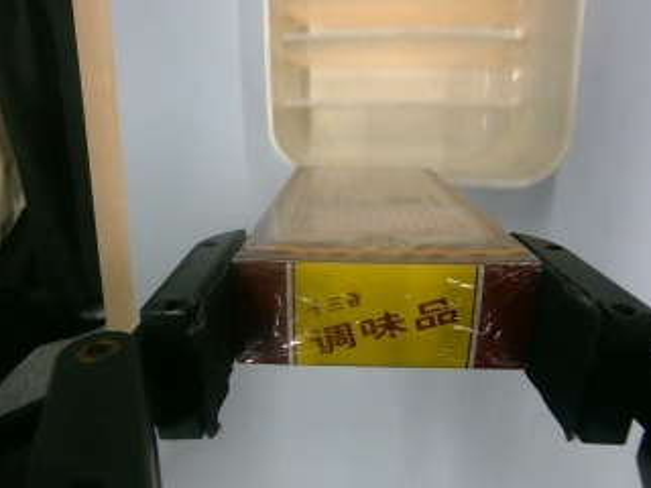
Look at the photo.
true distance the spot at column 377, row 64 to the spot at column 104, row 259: 9.5 inches.
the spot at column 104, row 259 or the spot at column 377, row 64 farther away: The spot at column 104, row 259.
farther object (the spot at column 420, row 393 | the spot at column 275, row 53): The spot at column 420, row 393.
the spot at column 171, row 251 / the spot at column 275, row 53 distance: 6.1 inches.
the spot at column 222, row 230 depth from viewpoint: 12.3 inches.
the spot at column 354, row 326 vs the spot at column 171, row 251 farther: The spot at column 171, row 251.
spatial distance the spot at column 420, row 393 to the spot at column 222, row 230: 7.4 inches.
